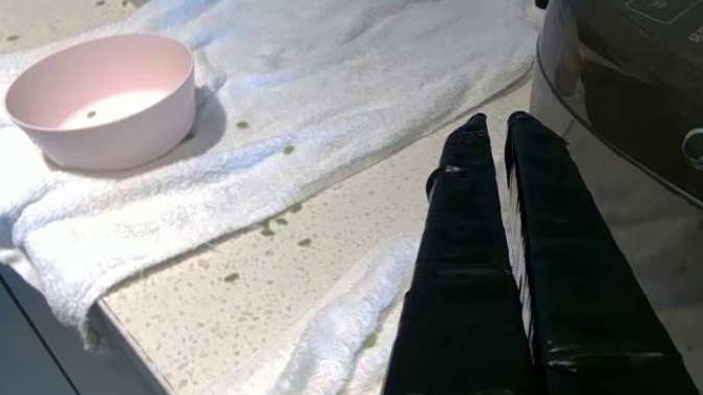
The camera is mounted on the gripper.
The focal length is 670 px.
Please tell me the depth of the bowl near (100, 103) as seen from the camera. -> 491 mm
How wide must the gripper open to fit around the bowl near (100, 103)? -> 120 mm
